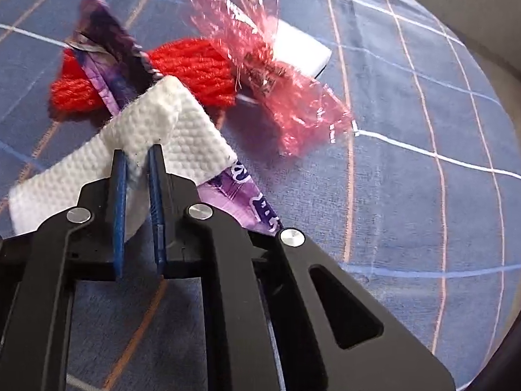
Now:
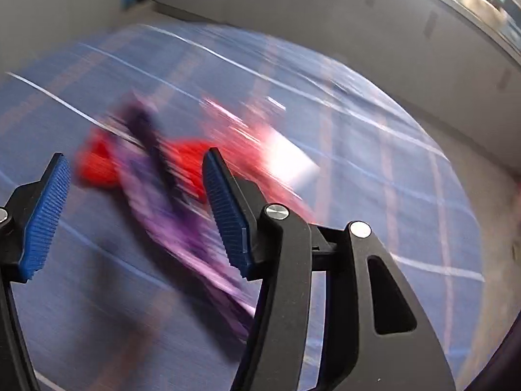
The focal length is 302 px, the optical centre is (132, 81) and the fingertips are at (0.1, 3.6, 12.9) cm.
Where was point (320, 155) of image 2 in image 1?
[334, 45]
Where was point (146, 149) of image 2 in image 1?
[121, 58]
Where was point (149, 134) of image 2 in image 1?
[122, 40]
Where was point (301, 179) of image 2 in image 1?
[319, 68]
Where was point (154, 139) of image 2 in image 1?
[131, 45]
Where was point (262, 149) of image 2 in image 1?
[271, 41]
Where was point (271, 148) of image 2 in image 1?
[279, 39]
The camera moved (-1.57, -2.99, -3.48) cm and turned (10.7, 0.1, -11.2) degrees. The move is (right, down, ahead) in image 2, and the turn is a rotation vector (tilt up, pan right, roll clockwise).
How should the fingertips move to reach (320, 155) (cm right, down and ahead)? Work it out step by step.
Same point in image 1: (334, 45)
Lens distortion: too large to triangulate
Depth by eye ≈ 25.3 cm
Right of the camera ≈ 18.9 cm
Down from the camera ≈ 7.4 cm
Offset = (right, down, depth) - fingertips = (18.9, 7.4, 25.3) - (0.1, 3.6, 12.9) = (18.8, 3.8, 12.4) cm
Is that point where the fingertips would close? no
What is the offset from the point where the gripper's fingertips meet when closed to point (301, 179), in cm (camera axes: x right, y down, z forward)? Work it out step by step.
Same point in image 1: (319, 68)
Lens distortion: too large to triangulate
Depth by eye ≈ 19.8 cm
Right of the camera ≈ 13.2 cm
Down from the camera ≈ 7.6 cm
Offset = (right, down, depth) - fingertips = (13.2, 7.6, 19.8) - (0.1, 3.6, 12.9) = (13.1, 4.0, 6.9) cm
Is that point where the fingertips would close? no
